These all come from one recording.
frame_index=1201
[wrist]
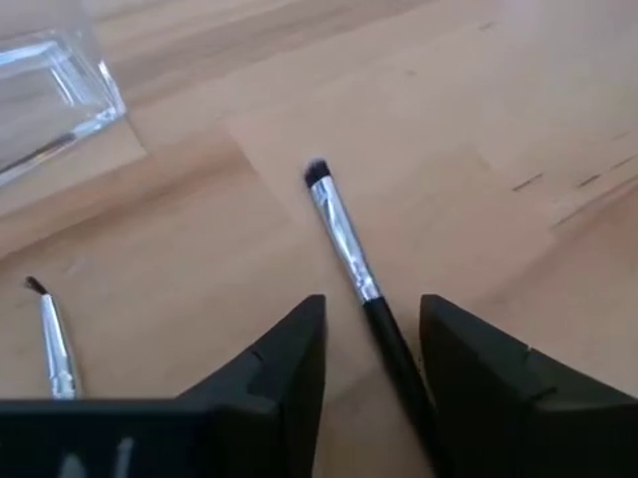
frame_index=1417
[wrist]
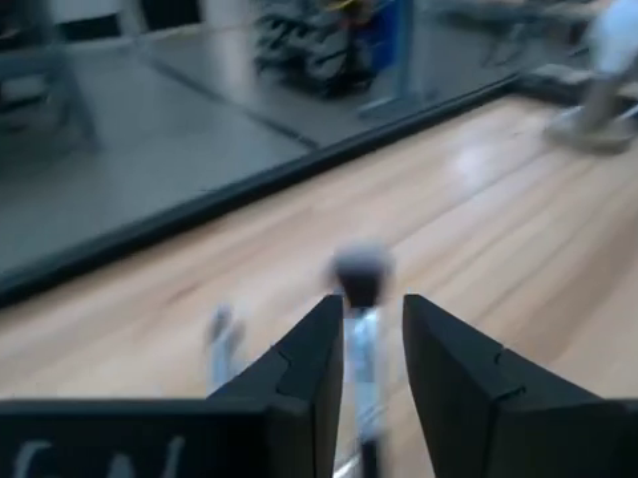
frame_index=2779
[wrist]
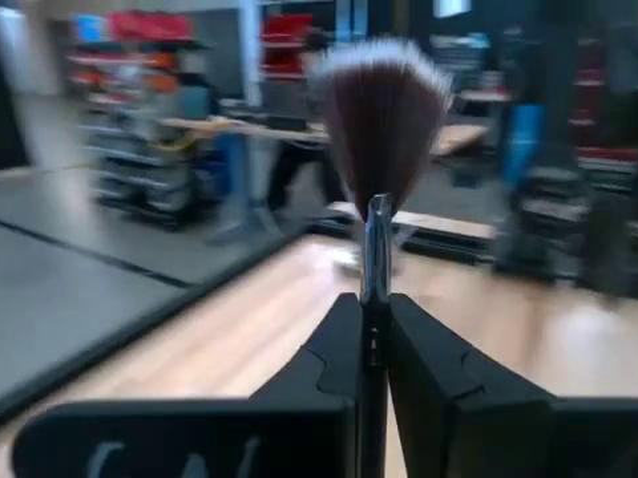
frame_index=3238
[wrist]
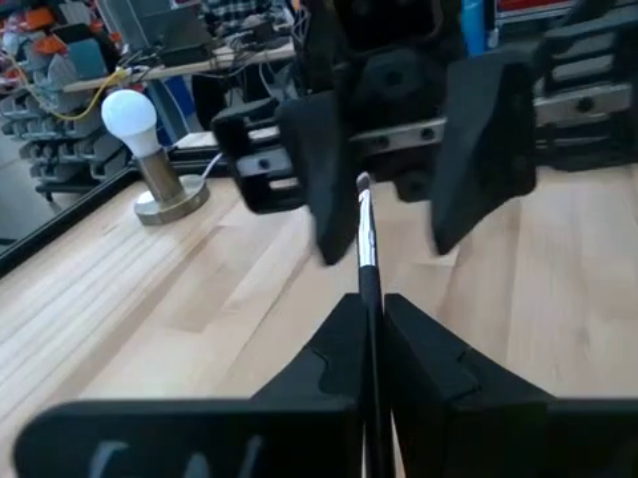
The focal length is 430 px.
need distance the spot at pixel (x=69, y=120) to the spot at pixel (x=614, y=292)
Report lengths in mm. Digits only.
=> 2884
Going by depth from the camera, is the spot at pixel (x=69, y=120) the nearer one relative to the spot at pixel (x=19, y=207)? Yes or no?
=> yes
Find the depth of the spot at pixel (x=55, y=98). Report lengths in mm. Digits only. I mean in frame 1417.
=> 2599
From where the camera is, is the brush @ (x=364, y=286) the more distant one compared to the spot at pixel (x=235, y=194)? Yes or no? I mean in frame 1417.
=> no
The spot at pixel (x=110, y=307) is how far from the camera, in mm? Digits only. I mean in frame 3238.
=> 418
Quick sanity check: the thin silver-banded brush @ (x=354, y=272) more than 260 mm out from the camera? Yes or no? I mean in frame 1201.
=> no
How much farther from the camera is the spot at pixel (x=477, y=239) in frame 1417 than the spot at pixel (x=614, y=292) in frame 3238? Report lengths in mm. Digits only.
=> 76
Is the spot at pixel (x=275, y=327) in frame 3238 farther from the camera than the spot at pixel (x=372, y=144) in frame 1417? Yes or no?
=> no
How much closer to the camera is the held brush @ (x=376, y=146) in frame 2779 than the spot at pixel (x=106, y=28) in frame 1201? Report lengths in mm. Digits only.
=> 65
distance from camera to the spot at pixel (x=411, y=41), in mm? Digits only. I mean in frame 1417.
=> 2647
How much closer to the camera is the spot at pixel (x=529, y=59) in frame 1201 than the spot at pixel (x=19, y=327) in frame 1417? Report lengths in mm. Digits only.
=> 129
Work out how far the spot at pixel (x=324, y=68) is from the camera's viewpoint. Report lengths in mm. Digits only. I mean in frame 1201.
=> 157
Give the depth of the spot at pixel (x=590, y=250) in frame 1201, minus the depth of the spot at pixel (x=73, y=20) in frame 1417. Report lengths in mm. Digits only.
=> -3688
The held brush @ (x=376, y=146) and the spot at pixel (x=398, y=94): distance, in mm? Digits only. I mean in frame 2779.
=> 12
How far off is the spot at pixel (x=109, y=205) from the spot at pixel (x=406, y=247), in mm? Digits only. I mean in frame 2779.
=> 3181
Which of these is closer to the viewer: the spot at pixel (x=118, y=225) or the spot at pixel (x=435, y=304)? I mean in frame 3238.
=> spot at pixel (x=435, y=304)
